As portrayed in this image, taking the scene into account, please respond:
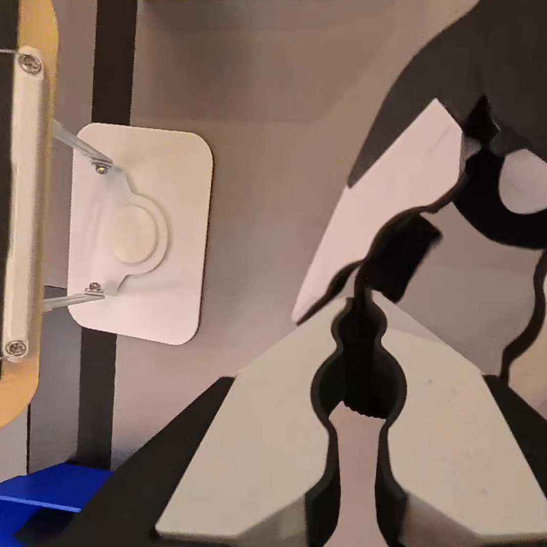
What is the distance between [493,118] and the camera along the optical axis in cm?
12.8

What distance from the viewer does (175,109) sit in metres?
0.503

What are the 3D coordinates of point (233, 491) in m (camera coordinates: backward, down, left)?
(-0.067, 0.037, 0.006)

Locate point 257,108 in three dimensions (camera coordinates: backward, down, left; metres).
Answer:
(-0.467, -0.159, 0.007)

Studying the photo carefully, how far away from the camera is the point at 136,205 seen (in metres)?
0.507

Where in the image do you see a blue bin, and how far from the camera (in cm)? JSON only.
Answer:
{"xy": [6, 542], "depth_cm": 49.3}

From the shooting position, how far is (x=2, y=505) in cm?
48.9

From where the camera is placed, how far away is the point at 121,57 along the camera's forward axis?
52.9 centimetres

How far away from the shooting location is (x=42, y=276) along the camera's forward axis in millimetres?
356

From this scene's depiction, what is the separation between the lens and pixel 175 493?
6.9 cm

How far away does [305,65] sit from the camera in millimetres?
448

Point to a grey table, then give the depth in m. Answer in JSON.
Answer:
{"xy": [240, 88], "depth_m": 0.474}
